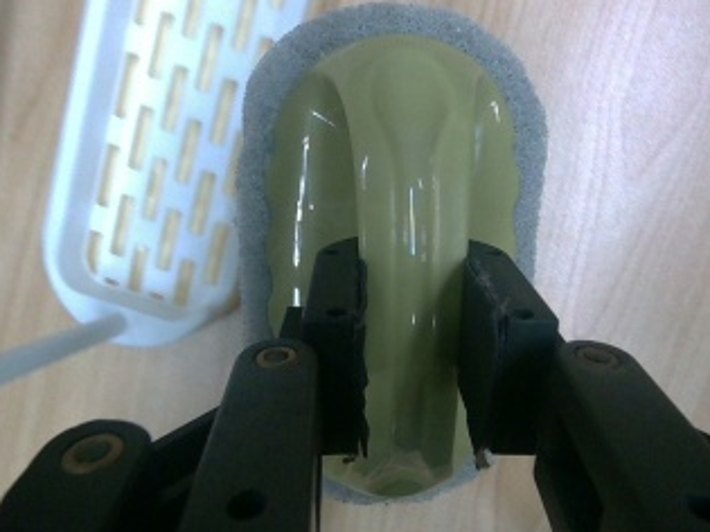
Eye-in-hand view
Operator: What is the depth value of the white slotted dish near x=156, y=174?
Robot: About 17.2 cm.
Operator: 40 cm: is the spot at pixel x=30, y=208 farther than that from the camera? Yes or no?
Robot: No.
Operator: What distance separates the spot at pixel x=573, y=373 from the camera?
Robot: 6.9 cm.
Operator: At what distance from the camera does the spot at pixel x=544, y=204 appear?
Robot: Roughly 16.8 cm.
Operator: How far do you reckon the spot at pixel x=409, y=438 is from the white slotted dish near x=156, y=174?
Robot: That's roughly 12.8 cm.
